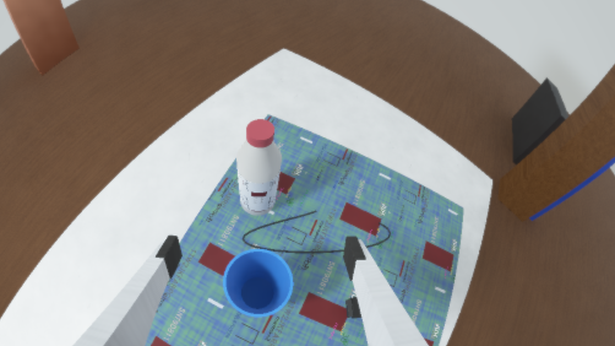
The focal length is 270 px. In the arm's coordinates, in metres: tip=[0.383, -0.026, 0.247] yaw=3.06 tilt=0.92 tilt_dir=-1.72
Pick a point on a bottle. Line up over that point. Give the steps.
Bottle: at (259, 168)
Spot straight below the gripper: (257, 297)
Error right in the picture ~ -0.004 m
Error up in the picture ~ 0.129 m
Picture right, in the arm's axes = (cos(yaw), sin(yaw)) = (cos(3.06), sin(3.06)) = (-0.997, 0.082)
Picture up, in the arm's axes = (-sin(yaw), cos(yaw)) = (-0.082, -0.997)
Move = error right * picture right + error up * picture up = -0.004 * (-0.997, 0.082) + 0.129 * (-0.082, -0.997) = (-0.007, -0.129) m
New position = tip + move = (0.383, -0.026) + (-0.007, -0.129) = (0.376, -0.155) m
Distance to move = sqrt((-0.007)**2 + (-0.129)**2) = 0.129 m
Lined up before moving (within 0.02 m)? 0.129 >= 0.02, so no
